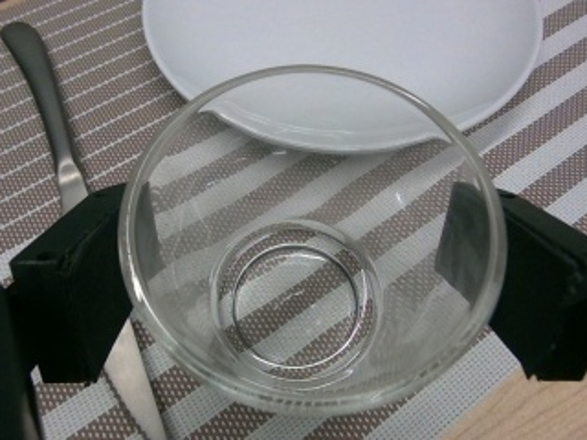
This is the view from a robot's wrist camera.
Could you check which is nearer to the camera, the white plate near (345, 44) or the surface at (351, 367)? surface at (351, 367)
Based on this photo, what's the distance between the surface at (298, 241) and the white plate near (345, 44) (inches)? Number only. 5
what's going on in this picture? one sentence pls A gripper's black fingers are on either side of an empty clear glass, over a striped placemat set with a white plate and a knife.
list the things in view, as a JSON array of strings ["clear glass", "white plate", "knife", "striped placemat", "wooden table", "black gripper fingers"]
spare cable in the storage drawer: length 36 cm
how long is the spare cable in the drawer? 36 cm
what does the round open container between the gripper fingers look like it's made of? clear glass
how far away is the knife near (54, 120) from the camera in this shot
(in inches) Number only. 7
